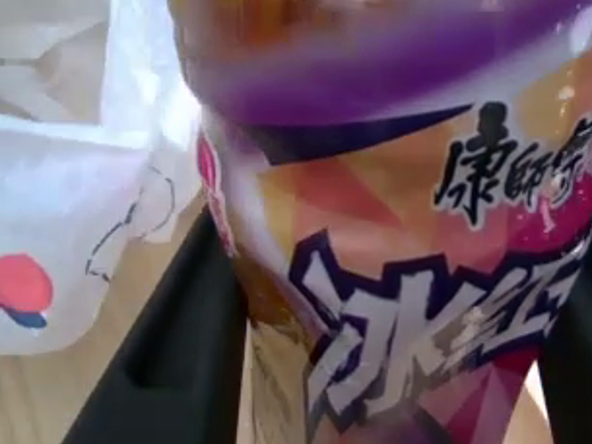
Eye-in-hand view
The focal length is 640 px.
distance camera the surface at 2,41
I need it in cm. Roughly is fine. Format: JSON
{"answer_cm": 36}
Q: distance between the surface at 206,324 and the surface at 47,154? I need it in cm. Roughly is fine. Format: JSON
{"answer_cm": 17}
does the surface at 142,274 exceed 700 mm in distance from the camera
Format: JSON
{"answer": false}
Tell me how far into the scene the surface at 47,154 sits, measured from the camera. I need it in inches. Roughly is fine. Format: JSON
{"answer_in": 9}
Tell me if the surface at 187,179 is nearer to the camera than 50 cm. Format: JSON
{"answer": true}
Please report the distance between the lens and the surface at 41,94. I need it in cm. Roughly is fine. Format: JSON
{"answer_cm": 38}
